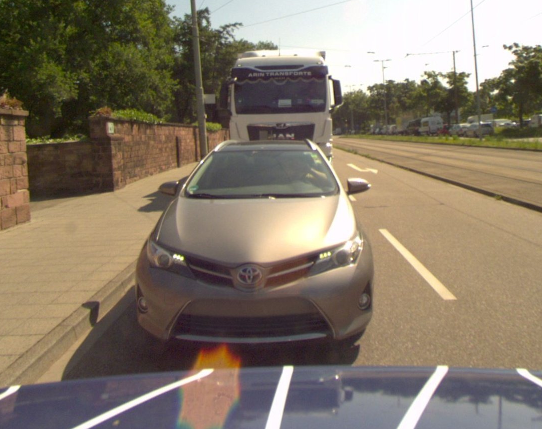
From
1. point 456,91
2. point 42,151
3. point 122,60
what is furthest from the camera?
point 456,91

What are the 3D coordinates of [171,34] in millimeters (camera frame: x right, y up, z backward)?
(-8668, 15645, -38184)

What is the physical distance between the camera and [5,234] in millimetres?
7751

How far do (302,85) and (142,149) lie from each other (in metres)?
7.30

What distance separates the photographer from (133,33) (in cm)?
3465

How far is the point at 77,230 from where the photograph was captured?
821 cm

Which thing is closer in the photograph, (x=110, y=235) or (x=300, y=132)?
(x=110, y=235)

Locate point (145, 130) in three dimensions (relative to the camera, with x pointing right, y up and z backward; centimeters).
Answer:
(-436, 300, -1588)

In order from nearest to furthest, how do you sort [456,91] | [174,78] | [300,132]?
[300,132] < [174,78] < [456,91]

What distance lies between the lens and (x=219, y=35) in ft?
119

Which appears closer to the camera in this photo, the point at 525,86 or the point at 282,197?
the point at 282,197

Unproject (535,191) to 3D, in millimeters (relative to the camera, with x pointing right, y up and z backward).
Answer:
(6111, 543, -10319)

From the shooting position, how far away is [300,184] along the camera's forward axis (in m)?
4.85

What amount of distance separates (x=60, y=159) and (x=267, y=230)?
11.3 m

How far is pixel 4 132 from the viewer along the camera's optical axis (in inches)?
298

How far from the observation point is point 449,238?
6954 mm

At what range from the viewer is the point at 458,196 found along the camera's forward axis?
10.8 meters

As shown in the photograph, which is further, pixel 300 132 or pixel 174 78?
pixel 174 78

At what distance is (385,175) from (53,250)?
11.9 metres

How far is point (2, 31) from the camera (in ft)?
80.4

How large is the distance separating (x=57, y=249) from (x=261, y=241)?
15.0 ft

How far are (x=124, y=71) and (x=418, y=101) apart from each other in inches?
1835

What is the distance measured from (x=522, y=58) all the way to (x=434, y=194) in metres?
39.1
